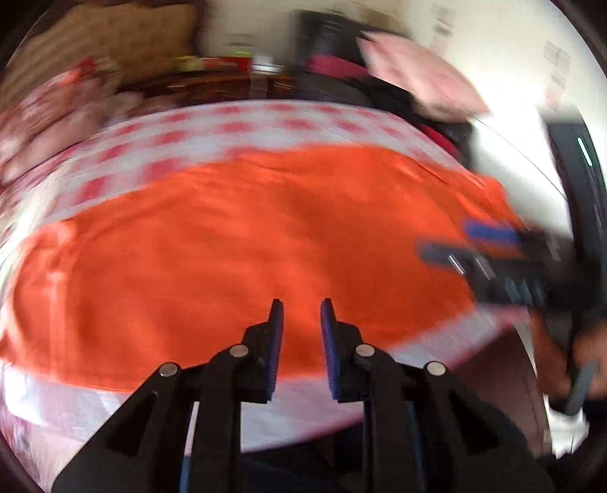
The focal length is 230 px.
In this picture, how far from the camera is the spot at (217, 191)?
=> I'd say 20.3 cm.
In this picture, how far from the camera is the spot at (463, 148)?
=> I'd say 86.3 cm.
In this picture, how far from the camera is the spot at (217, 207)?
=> I'd say 19.2 cm.
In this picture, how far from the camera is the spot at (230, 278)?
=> I'd say 15.8 cm.
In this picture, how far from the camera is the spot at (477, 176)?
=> I'd say 30.0 cm.
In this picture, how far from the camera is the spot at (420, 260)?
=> I'd say 19.2 cm.
